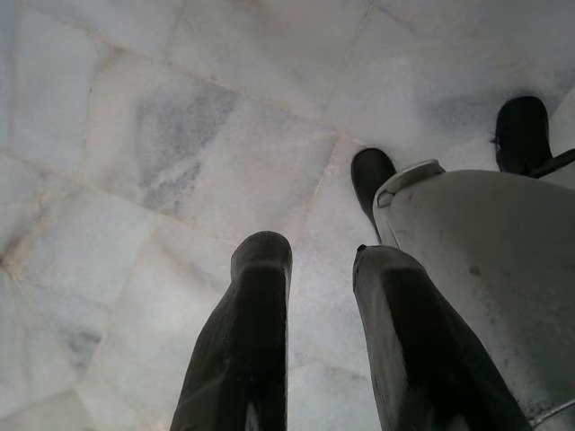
What depth would a depth sensor at the camera report for the surface at x=330, y=238 (centimeters)? Just the number. -> 63.3
Which is nearest the camera out of the surface at x=101, y=377 and the floor tiles at x=136, y=134? -> floor tiles at x=136, y=134
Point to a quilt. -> No quilt in view.
Depth of the surface at x=34, y=53 from the viewer (centimeters)? Just the number. -> 63.0
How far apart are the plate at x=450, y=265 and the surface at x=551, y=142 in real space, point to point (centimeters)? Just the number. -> Plate not visible.
